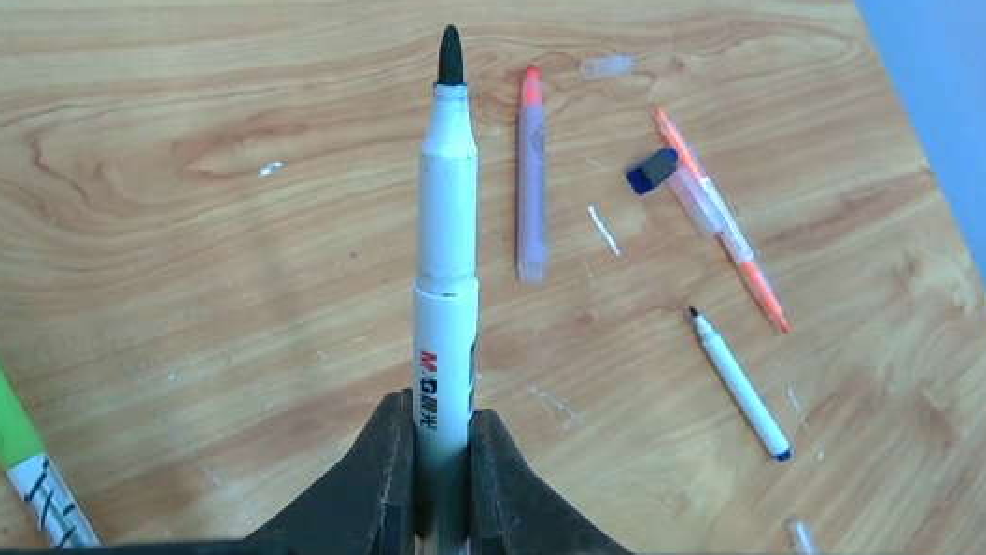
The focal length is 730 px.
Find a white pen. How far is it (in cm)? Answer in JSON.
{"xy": [725, 363], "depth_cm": 34.4}
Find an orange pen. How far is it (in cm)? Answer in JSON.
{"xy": [691, 182], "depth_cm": 36.5}
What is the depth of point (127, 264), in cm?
21.6
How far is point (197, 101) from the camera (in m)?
0.242
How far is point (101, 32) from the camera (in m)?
0.230
